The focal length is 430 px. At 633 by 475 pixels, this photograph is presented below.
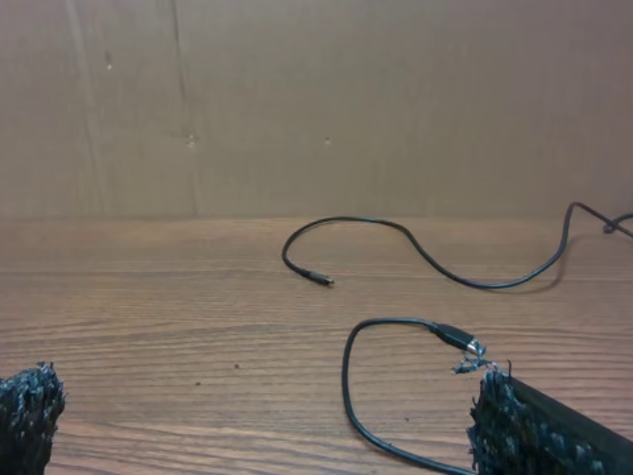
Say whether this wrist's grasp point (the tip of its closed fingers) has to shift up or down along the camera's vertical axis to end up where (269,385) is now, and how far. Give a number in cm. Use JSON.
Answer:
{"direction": "down", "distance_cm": 8.3}

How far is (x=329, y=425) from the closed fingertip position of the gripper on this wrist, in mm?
235

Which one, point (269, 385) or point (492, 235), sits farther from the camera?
point (492, 235)

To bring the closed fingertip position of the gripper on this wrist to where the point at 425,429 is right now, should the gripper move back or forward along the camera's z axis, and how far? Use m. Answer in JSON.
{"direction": "forward", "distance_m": 0.212}

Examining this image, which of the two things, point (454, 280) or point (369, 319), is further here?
point (454, 280)

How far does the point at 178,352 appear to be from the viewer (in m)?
0.37

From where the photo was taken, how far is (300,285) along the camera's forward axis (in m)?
0.47

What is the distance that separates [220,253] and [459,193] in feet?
1.13

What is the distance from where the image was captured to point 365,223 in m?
0.61

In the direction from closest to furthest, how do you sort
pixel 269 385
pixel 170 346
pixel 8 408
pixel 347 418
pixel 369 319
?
pixel 8 408 → pixel 347 418 → pixel 269 385 → pixel 170 346 → pixel 369 319

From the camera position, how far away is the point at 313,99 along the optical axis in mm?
570

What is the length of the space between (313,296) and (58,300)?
27.6 centimetres

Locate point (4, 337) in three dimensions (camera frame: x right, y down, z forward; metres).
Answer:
(-0.301, 0.097, 0.382)

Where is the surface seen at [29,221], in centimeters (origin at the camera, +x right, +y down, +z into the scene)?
(-45.3, -2.6, 63.0)

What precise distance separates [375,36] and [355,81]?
57mm

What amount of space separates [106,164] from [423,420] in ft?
1.77

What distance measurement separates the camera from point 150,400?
320 mm

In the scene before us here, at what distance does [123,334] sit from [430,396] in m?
0.28

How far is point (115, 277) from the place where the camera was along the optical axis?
18.94 inches

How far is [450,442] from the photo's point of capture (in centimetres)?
29.7

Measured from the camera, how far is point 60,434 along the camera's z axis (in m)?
0.29

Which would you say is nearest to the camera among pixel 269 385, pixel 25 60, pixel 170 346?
pixel 269 385

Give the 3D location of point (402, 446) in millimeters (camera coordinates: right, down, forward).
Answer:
(57, 140, 294)

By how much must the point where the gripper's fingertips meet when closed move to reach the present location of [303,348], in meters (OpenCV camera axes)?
(-0.002, 0.063, 0.283)

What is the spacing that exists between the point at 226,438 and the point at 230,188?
0.40m

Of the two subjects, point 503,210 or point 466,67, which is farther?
point 503,210

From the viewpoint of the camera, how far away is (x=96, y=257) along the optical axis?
0.52 meters
